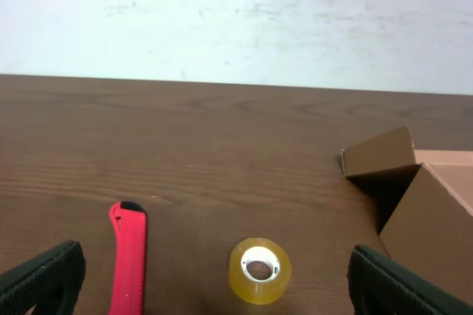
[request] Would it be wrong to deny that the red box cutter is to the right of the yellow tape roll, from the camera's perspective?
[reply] No.
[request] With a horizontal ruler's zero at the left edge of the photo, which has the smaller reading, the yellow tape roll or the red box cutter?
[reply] The red box cutter.
